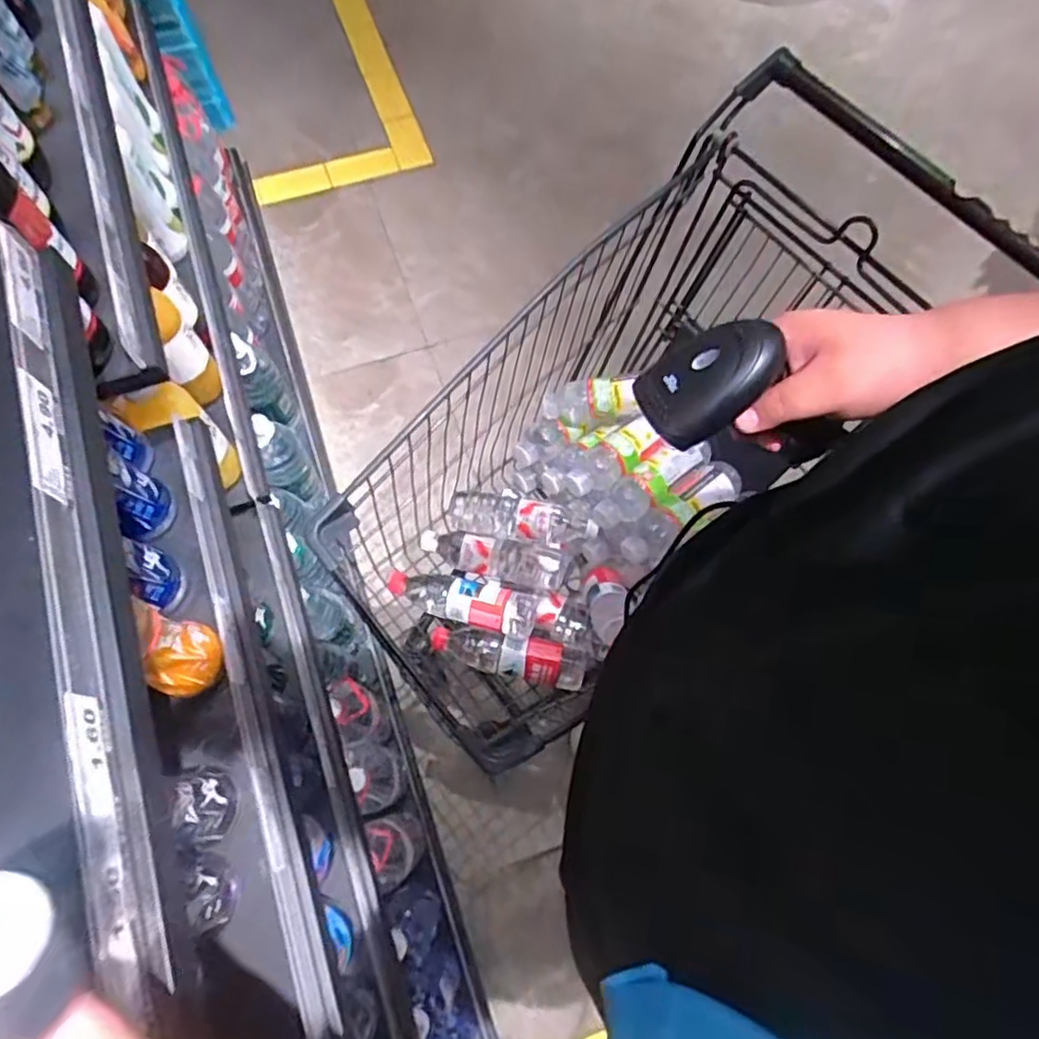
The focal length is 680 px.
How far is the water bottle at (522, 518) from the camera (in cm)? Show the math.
Endpoints: (448, 506), (598, 533)
True span ~ 23.4 cm
Apparent span = sqrt((598 - 448)**2 + (533 - 506)**2) = 152 px
Distance from the camera = focal length * true span / apparent span = 680 * 23.4 / 152 = 104.7 cm
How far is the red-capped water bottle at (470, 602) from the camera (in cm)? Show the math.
Endpoints: (387, 586), (534, 621)
True span ~ 22.7 cm
Apparent span = sqrt((534 - 387)**2 + (621 - 586)**2) = 151 px
Distance from the camera = focal length * true span / apparent span = 680 * 22.7 / 151 = 102.2 cm
